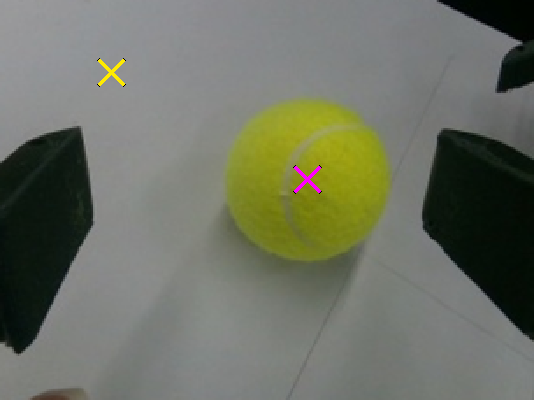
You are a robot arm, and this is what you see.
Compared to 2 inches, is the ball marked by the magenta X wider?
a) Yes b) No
a
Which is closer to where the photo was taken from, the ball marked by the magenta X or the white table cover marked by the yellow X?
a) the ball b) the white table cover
a
